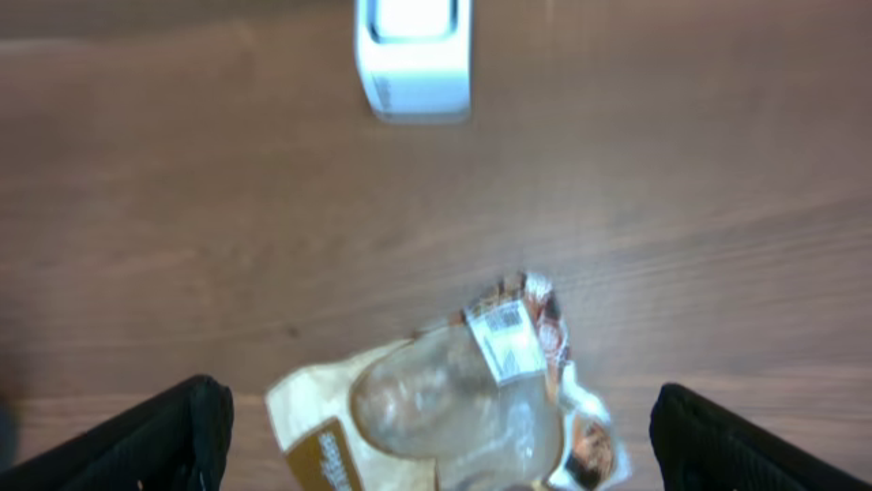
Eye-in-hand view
how far is the printed label at (504, 332) off the gripper centerline, left or right? (in m) right: 0.046m
how far is the packet at (455, 411) off the gripper centerline, left or right? (in m) right: 0.012m
What's the along-axis gap between the gripper tips and the packet at (455, 411)? (in m) 0.137m
how far is the packet at (455, 411) off the gripper line vertically in the hand cam
(in m) down: 0.147m
